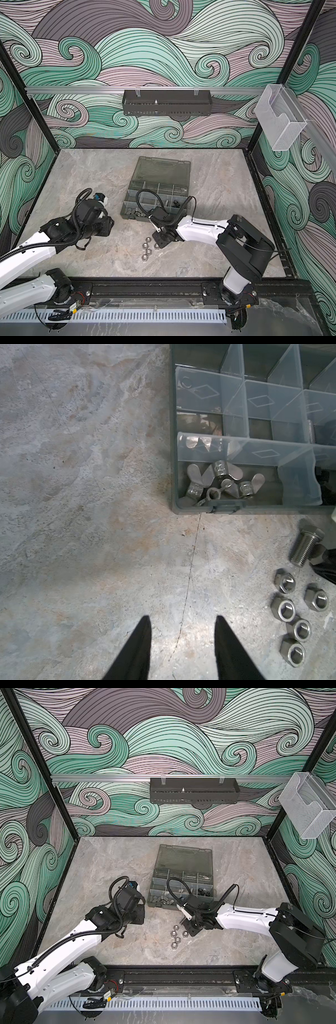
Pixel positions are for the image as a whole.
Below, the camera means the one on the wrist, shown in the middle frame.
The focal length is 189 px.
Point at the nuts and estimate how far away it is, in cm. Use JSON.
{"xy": [284, 607], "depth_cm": 23.1}
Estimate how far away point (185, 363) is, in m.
0.25
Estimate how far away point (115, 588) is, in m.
0.20
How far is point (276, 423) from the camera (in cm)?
25.4
